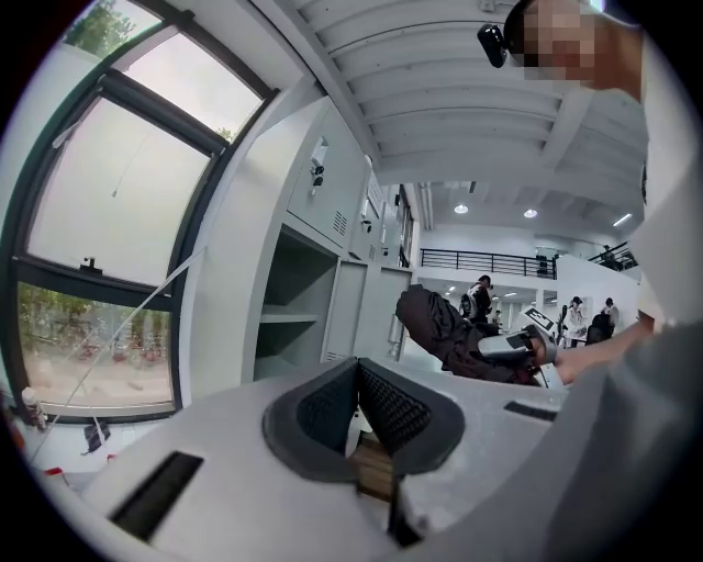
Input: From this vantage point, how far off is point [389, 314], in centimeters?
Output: 51.3cm
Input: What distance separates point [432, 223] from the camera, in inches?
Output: 233.0in
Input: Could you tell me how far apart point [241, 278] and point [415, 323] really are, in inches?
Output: 13.6in
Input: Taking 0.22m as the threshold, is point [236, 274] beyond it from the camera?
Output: yes
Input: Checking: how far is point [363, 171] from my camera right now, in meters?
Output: 0.612m
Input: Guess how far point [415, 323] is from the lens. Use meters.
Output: 0.243m
